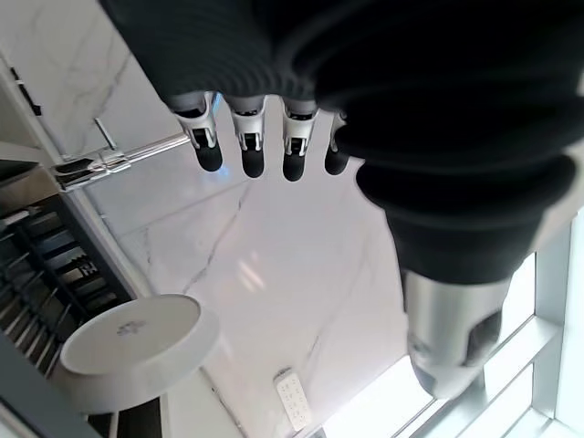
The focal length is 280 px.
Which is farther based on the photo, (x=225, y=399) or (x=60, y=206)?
(x=225, y=399)

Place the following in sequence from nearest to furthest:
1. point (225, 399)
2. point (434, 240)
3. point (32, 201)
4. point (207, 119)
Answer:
1. point (434, 240)
2. point (207, 119)
3. point (32, 201)
4. point (225, 399)

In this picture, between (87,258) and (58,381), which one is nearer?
(58,381)

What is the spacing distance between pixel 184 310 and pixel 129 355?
0.06 meters

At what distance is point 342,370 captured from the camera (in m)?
0.88

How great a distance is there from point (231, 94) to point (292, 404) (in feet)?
3.03

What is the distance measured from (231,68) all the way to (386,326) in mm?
954

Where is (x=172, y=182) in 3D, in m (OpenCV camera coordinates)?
(-0.251, -0.106, 0.565)

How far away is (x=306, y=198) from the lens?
2.264ft

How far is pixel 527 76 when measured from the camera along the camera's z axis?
0.04 metres

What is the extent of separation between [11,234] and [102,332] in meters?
0.17

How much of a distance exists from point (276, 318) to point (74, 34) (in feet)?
2.26

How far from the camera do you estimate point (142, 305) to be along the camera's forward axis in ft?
1.07

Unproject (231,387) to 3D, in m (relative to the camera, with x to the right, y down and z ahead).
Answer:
(-0.174, 0.394, 0.734)

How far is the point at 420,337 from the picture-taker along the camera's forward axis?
0.08 m

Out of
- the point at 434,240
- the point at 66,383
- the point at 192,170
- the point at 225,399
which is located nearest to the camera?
the point at 434,240

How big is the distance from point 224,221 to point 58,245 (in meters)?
0.30

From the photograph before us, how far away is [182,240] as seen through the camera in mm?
599

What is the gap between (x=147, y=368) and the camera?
0.24 m

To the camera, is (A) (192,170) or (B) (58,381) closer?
(B) (58,381)

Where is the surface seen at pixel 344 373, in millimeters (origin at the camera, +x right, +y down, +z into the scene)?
(144, 434, 888)

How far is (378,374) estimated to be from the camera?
37.49 inches

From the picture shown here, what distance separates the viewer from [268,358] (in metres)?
0.76
